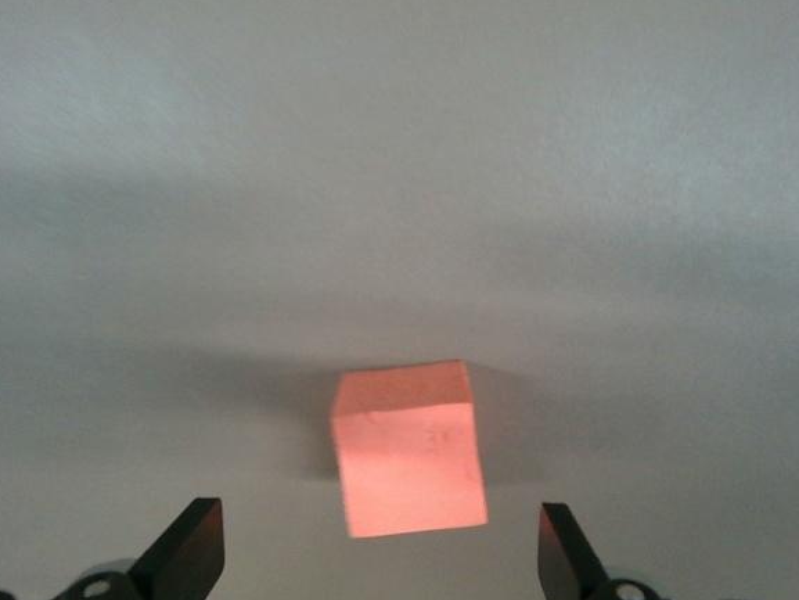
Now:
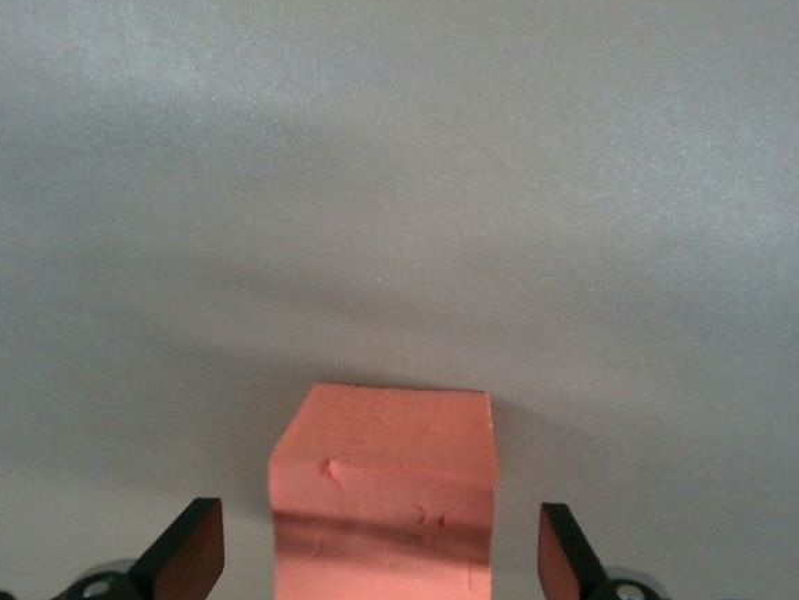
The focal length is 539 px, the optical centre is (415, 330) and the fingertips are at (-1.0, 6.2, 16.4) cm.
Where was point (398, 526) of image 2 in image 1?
[417, 445]
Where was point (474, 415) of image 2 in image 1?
[454, 374]
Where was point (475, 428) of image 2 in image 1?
[456, 381]
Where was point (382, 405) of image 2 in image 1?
[392, 377]
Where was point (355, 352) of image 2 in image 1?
[367, 346]
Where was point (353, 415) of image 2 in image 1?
[375, 385]
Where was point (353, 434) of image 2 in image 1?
[379, 396]
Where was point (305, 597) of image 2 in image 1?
[365, 501]
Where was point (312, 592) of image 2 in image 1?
[369, 496]
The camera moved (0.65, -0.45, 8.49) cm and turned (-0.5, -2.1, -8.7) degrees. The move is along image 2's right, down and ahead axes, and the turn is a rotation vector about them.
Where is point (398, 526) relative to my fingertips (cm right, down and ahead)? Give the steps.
Match in image 1: (417, 445)
Lens distortion: small
With the camera's turn undone = (417, 445) rotated by (0.5, 2.1, 8.7) degrees = (420, 441)
Shift in y = 441 - 526 = -85 px
Pixels from centre = 441 - 330 = 111 px
Depth = (focal length * move down - pixels from centre * move ahead) / shift = (539 * (-0.45) - 111 * 8.49) / (-85) = (-242.55 - 942.39) / (-85) = -1184.94 / (-85) = 13.9 cm
Right of the camera = (x - centre x) * depth / focal length = (398 - 415) * 13.9 / 539 = -0.4 cm
Down from the camera = (y - centre y) * depth / focal length = (526 - 330) * 13.9 / 539 = 5.1 cm
Offset = (right, down, depth) - fingertips = (-0.4, 5.1, 13.9) - (-1.0, 6.2, 16.4) = (0.6, -1.1, -2.5) cm
Would the fingertips close on that exact spot? maybe
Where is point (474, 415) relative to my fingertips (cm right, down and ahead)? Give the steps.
Match in image 1: (454, 374)
Lens distortion: small
With the camera's turn undone = (454, 374) rotated by (0.5, 2.1, 8.7) degrees = (467, 376)
Shift in y = 376 - 415 = -39 px
Pixels from centre = 376 - 330 = 46 px
Depth = (focal length * move down - pixels from centre * move ahead) / shift = (539 * (-0.45) - 46 * 8.49) / (-39) = (-242.55 - 390.54) / (-39) = -633.09 / (-39) = 16.2 cm
Right of the camera = (x - centre x) * depth / focal length = (474 - 415) * 16.2 / 539 = 1.8 cm
Down from the camera = (y - centre y) * depth / focal length = (415 - 330) * 16.2 / 539 = 2.6 cm
Offset = (right, down, depth) - fingertips = (1.8, 2.6, 16.2) - (-1.0, 6.2, 16.4) = (2.8, -3.6, -0.2) cm
Would the fingertips close on that exact spot? no
